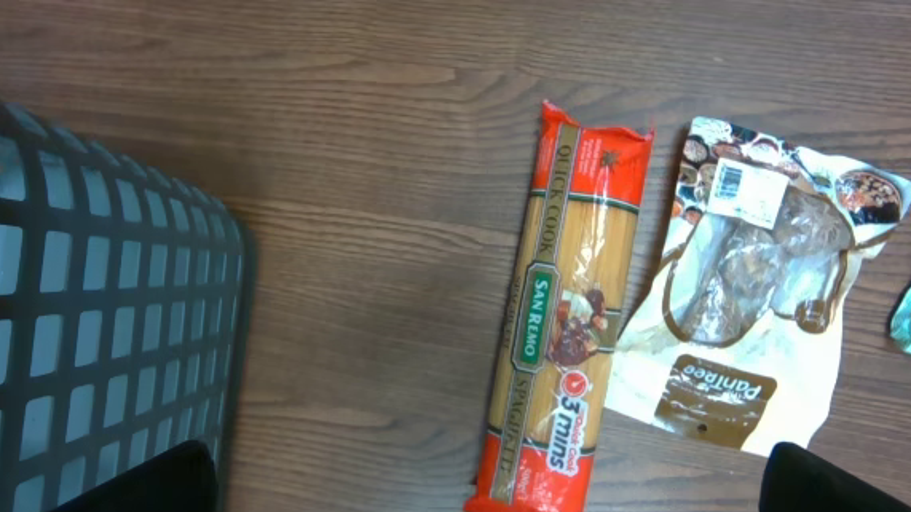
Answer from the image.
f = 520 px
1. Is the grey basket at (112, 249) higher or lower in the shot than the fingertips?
higher
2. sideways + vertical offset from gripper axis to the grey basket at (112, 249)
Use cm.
left 17.9 centimeters, down 2.0 centimeters
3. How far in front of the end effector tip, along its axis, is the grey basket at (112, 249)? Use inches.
about 6.3 inches
